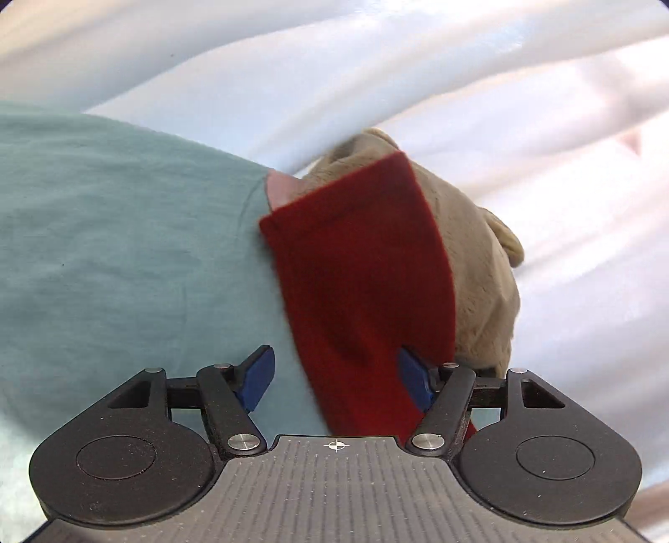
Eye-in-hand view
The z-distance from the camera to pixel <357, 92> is 24.4cm.
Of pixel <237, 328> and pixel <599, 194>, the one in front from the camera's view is pixel <237, 328>.
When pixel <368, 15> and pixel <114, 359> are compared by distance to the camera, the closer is pixel <114, 359>.
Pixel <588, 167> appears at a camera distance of 32.5cm.
